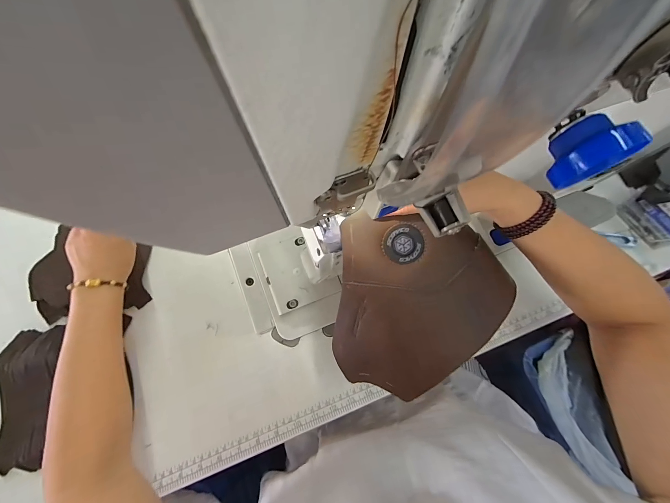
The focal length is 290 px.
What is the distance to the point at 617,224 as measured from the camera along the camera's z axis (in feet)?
1.524

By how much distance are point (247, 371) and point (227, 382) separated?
0.029 meters

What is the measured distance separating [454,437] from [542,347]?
0.384 metres

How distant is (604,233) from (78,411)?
728 mm

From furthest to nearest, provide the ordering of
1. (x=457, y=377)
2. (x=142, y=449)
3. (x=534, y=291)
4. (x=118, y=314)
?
(x=457, y=377) → (x=534, y=291) → (x=142, y=449) → (x=118, y=314)

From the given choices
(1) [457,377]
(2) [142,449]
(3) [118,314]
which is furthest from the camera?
(1) [457,377]

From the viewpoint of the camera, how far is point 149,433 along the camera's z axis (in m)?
0.378

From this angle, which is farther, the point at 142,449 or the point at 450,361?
the point at 142,449

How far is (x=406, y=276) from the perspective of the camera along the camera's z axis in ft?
0.874

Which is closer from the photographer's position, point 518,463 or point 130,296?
point 518,463

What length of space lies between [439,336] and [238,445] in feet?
0.993

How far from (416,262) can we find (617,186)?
0.468m

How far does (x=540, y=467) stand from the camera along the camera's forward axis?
236 mm

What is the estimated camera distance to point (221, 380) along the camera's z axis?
1.326ft

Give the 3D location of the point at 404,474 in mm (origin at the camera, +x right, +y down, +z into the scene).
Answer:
(64, 205, 266)

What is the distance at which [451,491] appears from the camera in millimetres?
242

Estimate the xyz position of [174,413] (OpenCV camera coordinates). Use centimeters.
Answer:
(-21.4, 21.6, 38.5)

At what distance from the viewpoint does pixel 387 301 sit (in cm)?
26.4

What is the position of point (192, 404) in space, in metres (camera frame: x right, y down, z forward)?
(-0.192, 0.206, 0.390)

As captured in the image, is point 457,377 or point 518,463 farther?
point 457,377

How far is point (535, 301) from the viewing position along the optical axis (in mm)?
421

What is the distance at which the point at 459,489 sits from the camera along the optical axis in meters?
0.241

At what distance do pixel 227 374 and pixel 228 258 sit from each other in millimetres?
170
